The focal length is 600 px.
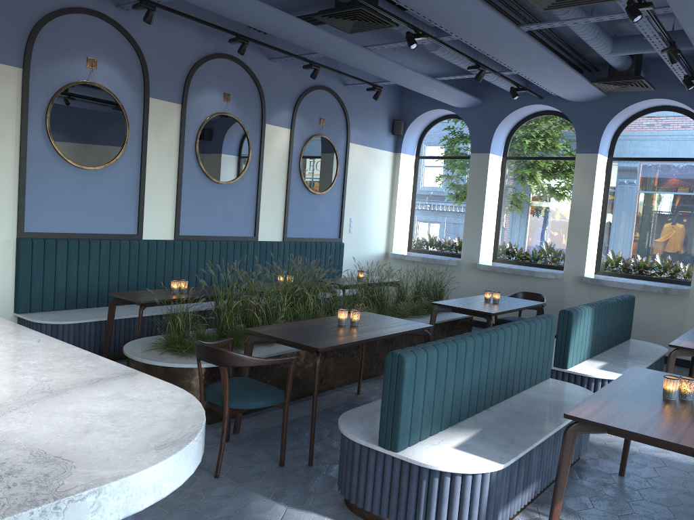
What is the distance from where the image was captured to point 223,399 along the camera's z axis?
3550 mm

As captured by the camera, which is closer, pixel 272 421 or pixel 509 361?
pixel 509 361

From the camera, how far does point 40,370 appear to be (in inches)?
68.9

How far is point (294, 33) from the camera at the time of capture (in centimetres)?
612

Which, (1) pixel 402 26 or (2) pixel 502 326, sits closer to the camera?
(2) pixel 502 326

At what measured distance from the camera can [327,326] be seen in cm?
455

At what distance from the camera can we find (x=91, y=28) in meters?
5.87

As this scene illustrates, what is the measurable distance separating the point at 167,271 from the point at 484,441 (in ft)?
15.0

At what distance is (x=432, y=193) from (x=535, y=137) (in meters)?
1.96

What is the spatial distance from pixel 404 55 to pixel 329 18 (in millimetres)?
3054

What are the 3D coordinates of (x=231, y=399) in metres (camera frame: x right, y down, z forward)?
(-0.69, 0.83, 3.59)

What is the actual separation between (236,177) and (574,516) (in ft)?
18.0

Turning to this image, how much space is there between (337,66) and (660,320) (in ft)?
18.5

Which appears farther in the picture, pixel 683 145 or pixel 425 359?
pixel 683 145

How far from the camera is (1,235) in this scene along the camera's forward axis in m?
5.42

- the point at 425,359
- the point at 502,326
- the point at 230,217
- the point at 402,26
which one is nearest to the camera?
the point at 425,359

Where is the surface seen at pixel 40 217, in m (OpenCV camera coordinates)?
(-2.90, -0.40, 5.68)

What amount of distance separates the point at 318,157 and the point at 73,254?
3.86m

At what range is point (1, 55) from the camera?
5.26 metres

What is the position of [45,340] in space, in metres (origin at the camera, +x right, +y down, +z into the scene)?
(-1.05, 0.28, 2.10)

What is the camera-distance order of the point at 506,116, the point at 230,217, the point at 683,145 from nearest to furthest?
1. the point at 230,217
2. the point at 683,145
3. the point at 506,116

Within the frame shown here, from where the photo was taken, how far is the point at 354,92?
917 centimetres

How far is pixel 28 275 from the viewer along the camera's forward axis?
5577mm
